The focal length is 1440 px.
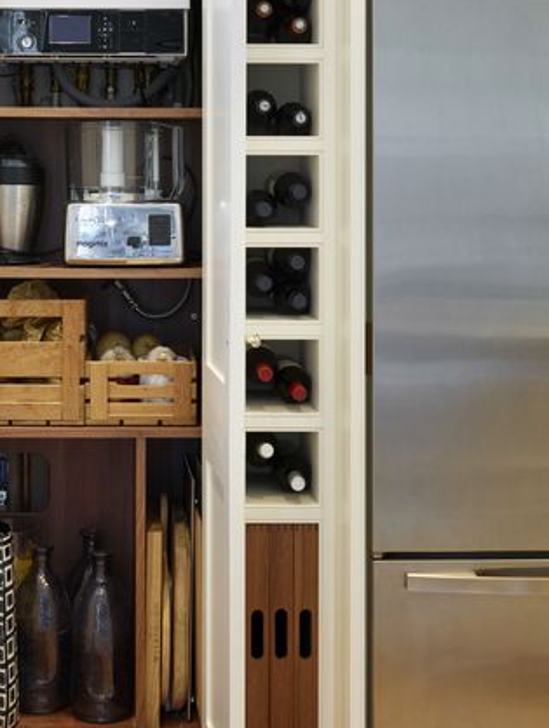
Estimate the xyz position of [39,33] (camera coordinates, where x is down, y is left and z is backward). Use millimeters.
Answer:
(-654, 468, -2799)

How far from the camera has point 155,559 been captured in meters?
2.97

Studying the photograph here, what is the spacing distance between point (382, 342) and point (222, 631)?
60 centimetres

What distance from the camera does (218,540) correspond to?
270 centimetres

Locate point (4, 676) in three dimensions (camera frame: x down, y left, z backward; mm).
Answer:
(618, 539, -2946)

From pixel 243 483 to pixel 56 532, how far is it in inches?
38.5

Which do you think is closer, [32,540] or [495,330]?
[495,330]

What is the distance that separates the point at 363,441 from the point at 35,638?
849 mm

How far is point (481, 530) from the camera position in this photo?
2712 millimetres

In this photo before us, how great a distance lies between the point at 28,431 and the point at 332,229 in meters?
0.73

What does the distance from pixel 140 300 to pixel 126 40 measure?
612 mm

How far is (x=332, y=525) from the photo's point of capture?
2811 mm

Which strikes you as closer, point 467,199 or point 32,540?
point 467,199

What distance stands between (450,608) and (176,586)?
23.2 inches

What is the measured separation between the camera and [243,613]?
2.47 meters

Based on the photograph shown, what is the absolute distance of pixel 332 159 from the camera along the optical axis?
107 inches

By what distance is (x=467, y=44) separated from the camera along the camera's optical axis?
8.47 feet

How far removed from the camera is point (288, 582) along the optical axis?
112 inches

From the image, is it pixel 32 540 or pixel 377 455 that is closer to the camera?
pixel 377 455

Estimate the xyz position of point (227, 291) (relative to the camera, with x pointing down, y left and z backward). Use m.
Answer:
(-0.12, 0.08, -2.35)

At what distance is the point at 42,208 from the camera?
10.1 ft
